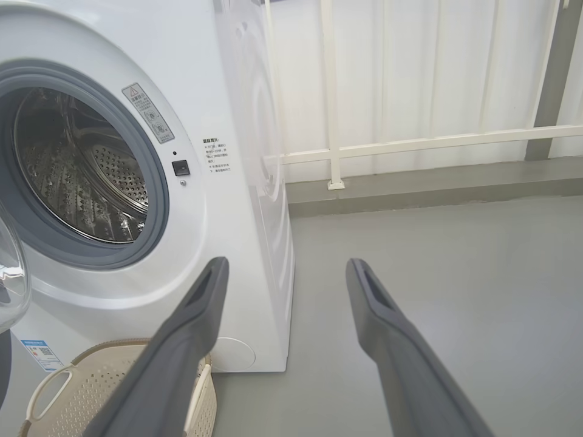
If you measured from the camera, would the basket at pixel (x=91, y=387) or the white railing at pixel (x=436, y=139) be closer? Reply in plain English.
Of the white railing at pixel (x=436, y=139) and the basket at pixel (x=91, y=387), the one nearer the lens is the basket.

Let me know the depth of the surface at (x=52, y=162). A rough figure will do. Reply in plain English.
From the lens, the surface at (x=52, y=162) is about 633 millimeters away.

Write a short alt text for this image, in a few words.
Open gripper near a front-loading washer and laundry basket

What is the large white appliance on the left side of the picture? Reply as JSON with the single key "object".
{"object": "washing machine"}

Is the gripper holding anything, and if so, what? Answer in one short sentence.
No, the gripper's fingers are open with nothing between them.

closest to cam between the surface at (x=457, y=369) and the surface at (x=390, y=60)? Reply in plain English.
In the comparison between the surface at (x=457, y=369) and the surface at (x=390, y=60), the closer to the camera is the surface at (x=457, y=369).

